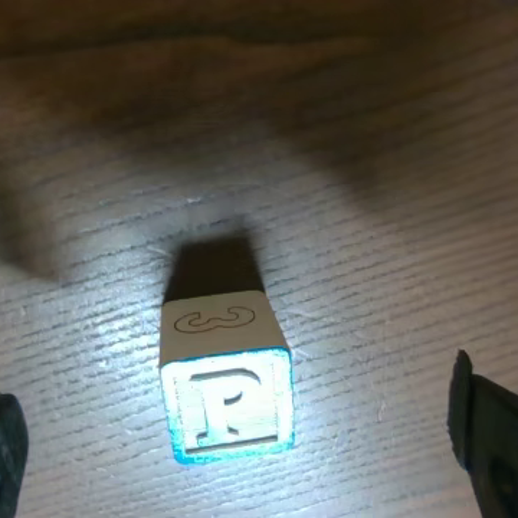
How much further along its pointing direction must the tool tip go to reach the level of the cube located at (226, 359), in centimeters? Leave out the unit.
1.4
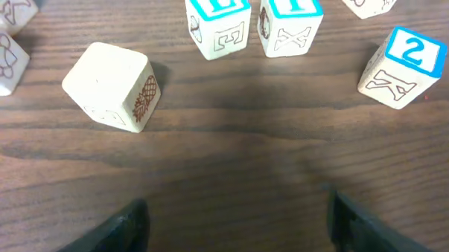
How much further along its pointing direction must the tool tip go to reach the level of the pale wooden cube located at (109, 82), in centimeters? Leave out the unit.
3.6
